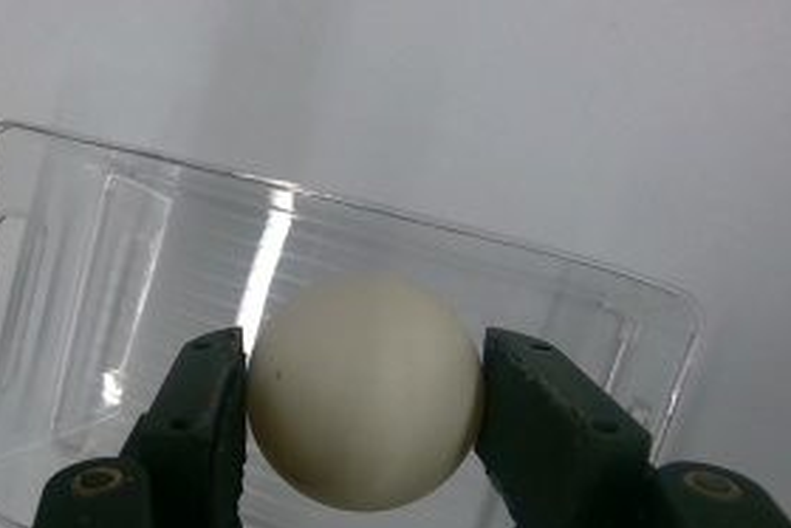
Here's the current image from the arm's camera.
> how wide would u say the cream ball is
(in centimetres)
3.7cm.
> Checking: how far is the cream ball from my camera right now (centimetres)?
9.2cm.
